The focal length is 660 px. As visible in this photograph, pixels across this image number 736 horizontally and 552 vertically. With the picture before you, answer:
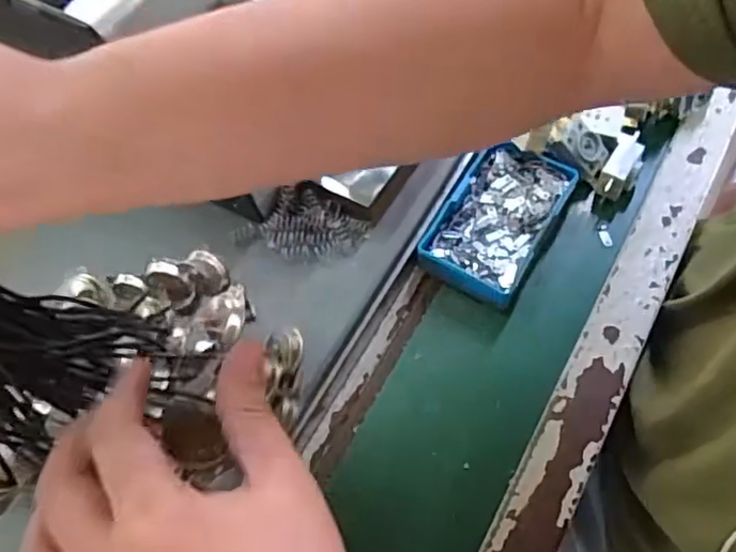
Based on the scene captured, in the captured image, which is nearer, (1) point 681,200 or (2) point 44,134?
(2) point 44,134

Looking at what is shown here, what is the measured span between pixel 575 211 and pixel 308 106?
0.962 feet

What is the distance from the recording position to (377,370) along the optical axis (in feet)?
1.411

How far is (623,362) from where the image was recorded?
1.349 feet

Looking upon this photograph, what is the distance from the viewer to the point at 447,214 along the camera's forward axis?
455 millimetres

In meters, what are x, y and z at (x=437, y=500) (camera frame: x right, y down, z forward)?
(0.043, 0.136, 0.388)

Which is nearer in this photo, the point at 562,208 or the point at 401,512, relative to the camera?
the point at 401,512

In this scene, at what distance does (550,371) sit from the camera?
16.43 inches

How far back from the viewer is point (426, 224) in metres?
0.442

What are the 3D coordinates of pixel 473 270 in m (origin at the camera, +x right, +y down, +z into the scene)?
(0.073, -0.004, 0.444)

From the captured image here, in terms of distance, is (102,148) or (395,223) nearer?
(102,148)

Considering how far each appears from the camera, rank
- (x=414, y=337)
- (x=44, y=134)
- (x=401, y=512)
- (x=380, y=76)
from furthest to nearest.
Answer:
(x=414, y=337) > (x=401, y=512) > (x=380, y=76) > (x=44, y=134)

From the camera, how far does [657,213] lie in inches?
17.97

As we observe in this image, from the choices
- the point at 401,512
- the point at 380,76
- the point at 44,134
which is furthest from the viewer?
the point at 401,512

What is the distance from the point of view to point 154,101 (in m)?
0.211

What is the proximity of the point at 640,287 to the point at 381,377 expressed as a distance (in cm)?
18.7

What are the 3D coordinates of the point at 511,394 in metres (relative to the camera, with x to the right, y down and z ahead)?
(0.094, 0.077, 0.414)

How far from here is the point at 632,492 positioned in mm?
391

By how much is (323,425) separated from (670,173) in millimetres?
308

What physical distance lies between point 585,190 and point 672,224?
66mm

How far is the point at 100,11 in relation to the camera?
361 mm
